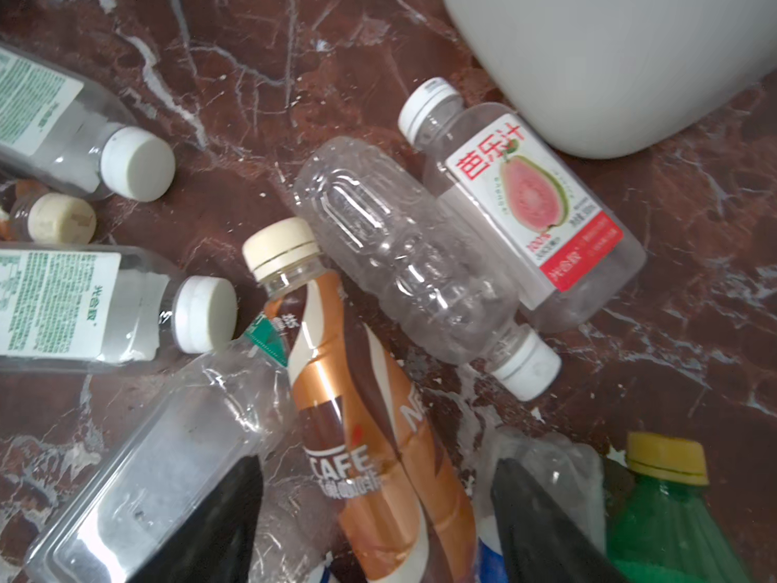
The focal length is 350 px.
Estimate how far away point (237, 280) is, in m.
0.23
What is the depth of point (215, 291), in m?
0.19
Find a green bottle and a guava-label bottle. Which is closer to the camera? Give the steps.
Green bottle: pixel (671, 516), depth ≈ 16.3 cm
Guava-label bottle: pixel (525, 200), depth ≈ 19.2 cm
Comparison: 16.3 < 19.2
Closer to the camera: green bottle
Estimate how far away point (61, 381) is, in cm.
21.4
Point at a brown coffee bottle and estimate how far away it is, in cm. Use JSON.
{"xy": [360, 417], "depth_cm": 14.3}
